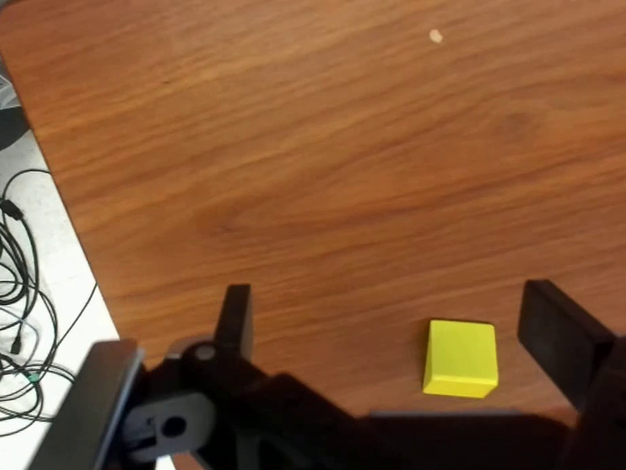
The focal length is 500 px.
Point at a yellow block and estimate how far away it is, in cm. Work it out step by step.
Pixel: (462, 354)
Endpoints: (459, 397), (466, 321)
Size in the image = sqrt((466 - 459)^2 + (397 - 321)^2) = 76 px
Real size ≈ 4.0 cm
Distance from the camera = focal length * real size / size in the image = 500 * 4.0 / 76 = 26.3 cm
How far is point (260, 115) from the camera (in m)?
0.23
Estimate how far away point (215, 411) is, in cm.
10.6
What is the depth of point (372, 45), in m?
0.22
